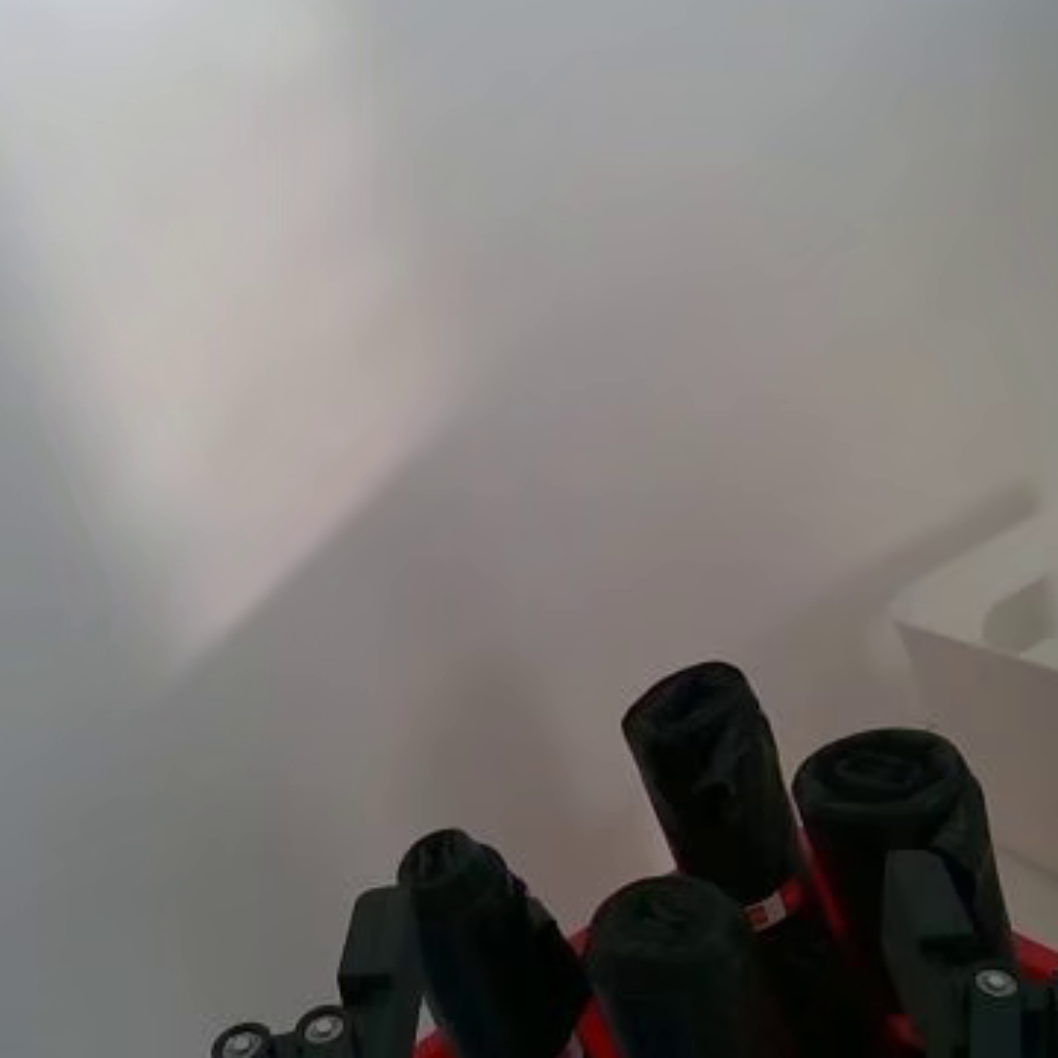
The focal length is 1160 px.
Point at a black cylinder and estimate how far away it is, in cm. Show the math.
Position in the image: (687, 997)
Edge pixels: (619, 1048), (771, 994)
Span in pixels = sqrt((771 - 619)^2 + (1048 - 994)^2) = 161 px
Real span: about 3.7 cm
Distance = focal length * real span / span in pixels = 1160 * 3.7 / 161 = 26.7 cm
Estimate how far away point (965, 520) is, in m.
0.622
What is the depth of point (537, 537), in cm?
51.4
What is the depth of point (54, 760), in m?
0.433
